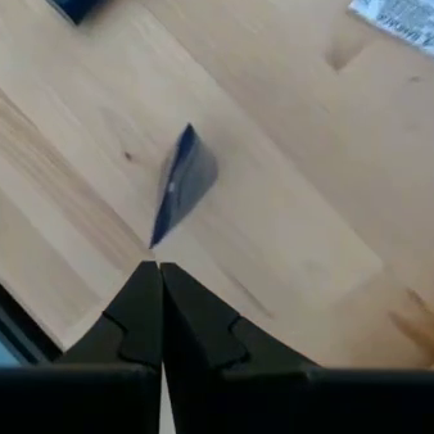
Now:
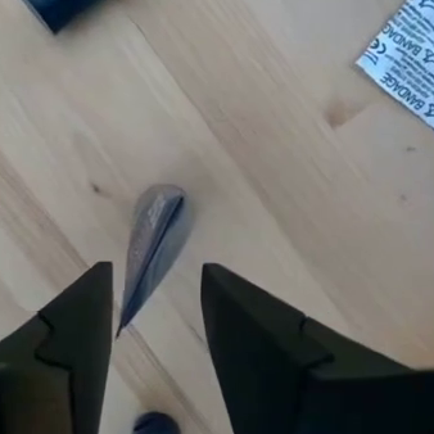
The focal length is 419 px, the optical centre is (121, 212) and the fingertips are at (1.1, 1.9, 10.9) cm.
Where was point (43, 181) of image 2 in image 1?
[82, 157]
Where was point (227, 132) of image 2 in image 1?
[237, 87]
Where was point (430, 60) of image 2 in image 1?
out of view
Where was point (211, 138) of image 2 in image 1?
[222, 94]
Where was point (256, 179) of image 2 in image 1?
[269, 126]
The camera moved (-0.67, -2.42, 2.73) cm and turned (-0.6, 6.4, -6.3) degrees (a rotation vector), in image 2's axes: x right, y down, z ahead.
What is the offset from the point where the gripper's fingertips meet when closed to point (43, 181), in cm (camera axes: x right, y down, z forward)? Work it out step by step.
In image 1: (82, 157)
Lens distortion: small
Without the rotation = (82, 157) rotated by (0.6, -6.4, 6.3) degrees = (41, 145)
Disparity in y = 145 - 181 = -36 px
Pixels from centre = 145 - 212 = -67 px
Depth = (focal length * move down - pixels from centre * move ahead) / disparity = (419 * (-2.42) - (-67) * 2.73) / (-36) = (-1013.98 - (-182.91)) / (-36) = -831.07 / (-36) = 23.1 cm
Right of the camera = (x - centre x) * depth / focal length = (43 - 121) * 23.1 / 419 = -4.3 cm
Down from the camera = (y - centre y) * depth / focal length = (181 - 212) * 23.1 / 419 = -1.7 cm
From the fingertips = (right, down, depth) - fingertips = (-4.3, -1.7, 23.1) - (1.1, 1.9, 10.9) = (-5.4, -3.6, 12.2) cm
Between the fingers? no
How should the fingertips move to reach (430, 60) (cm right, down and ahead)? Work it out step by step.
In image 1: out of view, so can't triangulate
Estimated depth: about 18.6 cm
Right of the camera: about 13.9 cm
Down from the camera: about -6.8 cm
From the fingertips = (right, down, depth) - fingertips = (13.9, -6.8, 18.6) - (1.1, 1.9, 10.9) = (12.8, -8.7, 7.7) cm
Between the fingers? no
